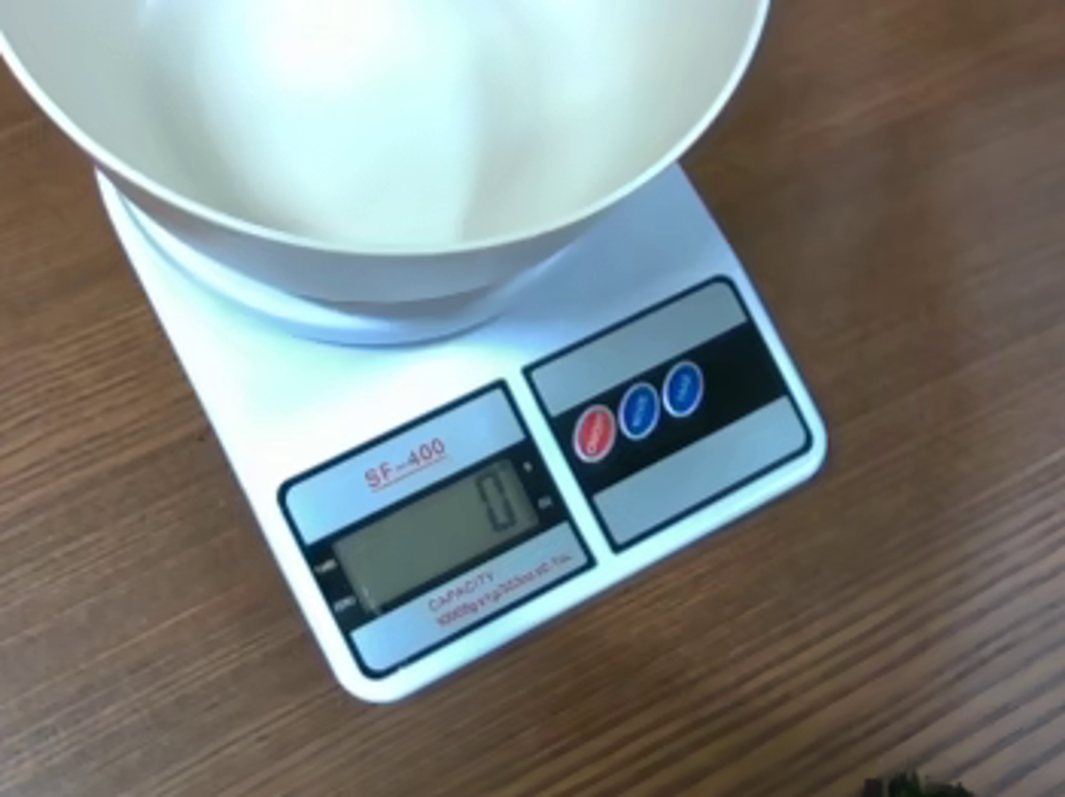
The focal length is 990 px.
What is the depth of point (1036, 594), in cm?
29.0
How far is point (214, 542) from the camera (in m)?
0.269
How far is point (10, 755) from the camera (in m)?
0.251
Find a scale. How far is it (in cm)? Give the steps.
Location: (503, 439)
Opposite edges: (225, 452), (707, 211)
Apparent size = sqrt((707 - 225)**2 + (452 - 211)**2) = 539 px
Real size ~ 15.0 cm
Distance from the camera = focal length * real size / apparent size = 990 * 15.0 / 539 = 27.6 cm
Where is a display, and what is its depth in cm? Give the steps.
Location: (400, 552)
Opposite edges: (351, 580), (526, 486)
Apparent size = sqrt((526 - 351)**2 + (580 - 486)**2) = 199 px
Real size ~ 5.2 cm
Distance from the camera = focal length * real size / apparent size = 990 * 5.2 / 199 = 25.9 cm
